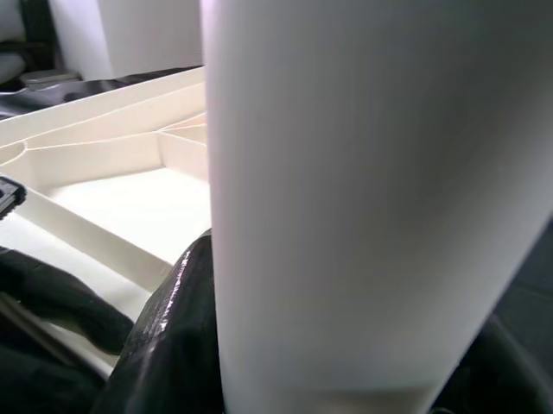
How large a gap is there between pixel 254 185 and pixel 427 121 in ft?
0.077

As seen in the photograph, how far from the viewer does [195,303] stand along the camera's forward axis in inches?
2.36

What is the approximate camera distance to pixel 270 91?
0.042m

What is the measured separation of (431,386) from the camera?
0.060 metres

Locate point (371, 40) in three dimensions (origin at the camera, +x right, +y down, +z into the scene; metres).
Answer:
(0.010, -0.017, 0.037)

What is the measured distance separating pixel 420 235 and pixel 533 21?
0.027m

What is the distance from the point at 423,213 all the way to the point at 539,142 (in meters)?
0.016

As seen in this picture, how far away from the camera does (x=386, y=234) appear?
0.047 meters

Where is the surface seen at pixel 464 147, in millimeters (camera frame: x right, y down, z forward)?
(22, -6, 41)

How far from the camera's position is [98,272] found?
19.4 centimetres

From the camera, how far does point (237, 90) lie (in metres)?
0.045

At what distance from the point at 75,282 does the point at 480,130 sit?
0.545 feet

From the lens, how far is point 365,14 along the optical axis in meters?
0.036

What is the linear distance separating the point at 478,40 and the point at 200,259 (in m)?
0.056

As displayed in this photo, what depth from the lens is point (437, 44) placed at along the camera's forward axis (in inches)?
1.42

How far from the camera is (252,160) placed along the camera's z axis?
4.7 cm

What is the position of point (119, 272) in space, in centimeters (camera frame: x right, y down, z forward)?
(-8.6, 4.0, 19.2)
